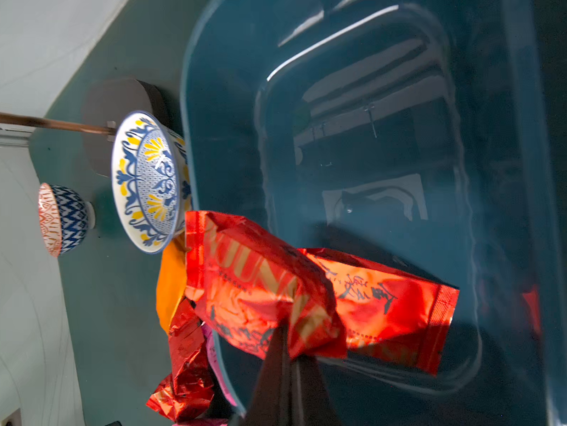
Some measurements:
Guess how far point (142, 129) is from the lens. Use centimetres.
22.6
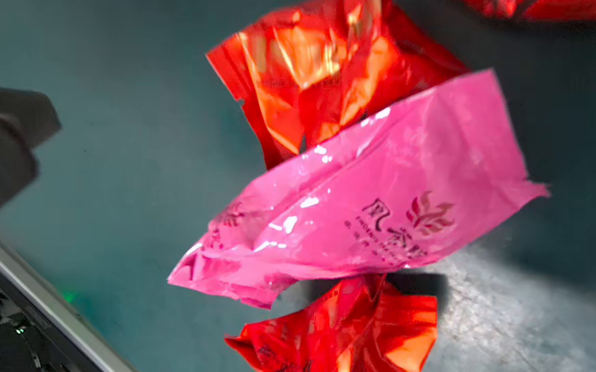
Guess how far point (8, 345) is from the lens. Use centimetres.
29.6
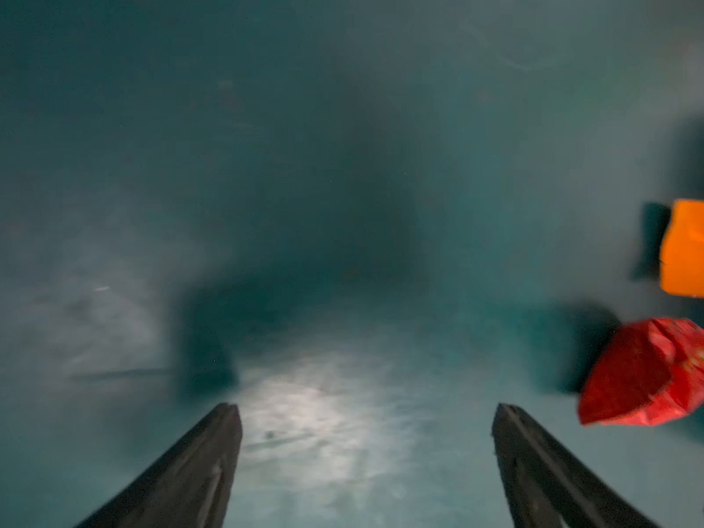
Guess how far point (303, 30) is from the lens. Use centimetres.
10.2
